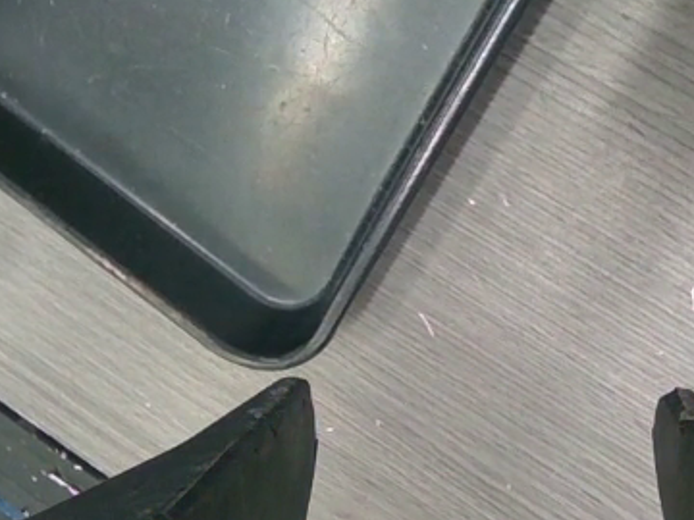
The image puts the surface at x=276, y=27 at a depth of 286 mm.
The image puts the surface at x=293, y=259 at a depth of 317 mm.
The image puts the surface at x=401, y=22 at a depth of 264 mm.
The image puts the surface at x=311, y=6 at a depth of 278 mm.
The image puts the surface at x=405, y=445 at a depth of 324 mm.
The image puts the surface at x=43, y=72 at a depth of 345 mm.
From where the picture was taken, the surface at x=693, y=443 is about 112 mm away.
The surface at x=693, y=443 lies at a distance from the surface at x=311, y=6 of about 206 mm.
